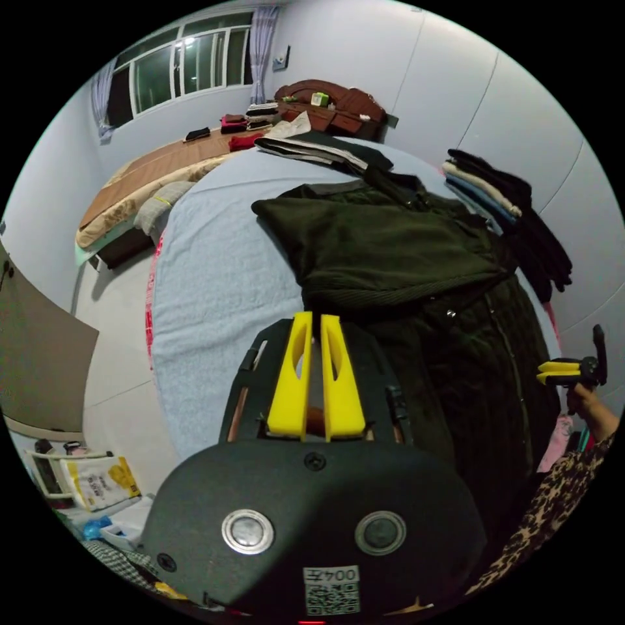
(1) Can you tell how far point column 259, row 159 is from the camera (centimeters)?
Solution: Around 41.0 cm.
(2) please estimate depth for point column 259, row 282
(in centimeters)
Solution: That's 24.6 cm.
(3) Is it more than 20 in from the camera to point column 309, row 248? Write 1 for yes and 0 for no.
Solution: 0
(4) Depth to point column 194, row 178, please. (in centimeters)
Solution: The depth is 92.4 cm.
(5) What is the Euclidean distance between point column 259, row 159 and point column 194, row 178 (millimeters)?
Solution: Just about 1041 mm.
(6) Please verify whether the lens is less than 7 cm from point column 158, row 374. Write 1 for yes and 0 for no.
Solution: 0
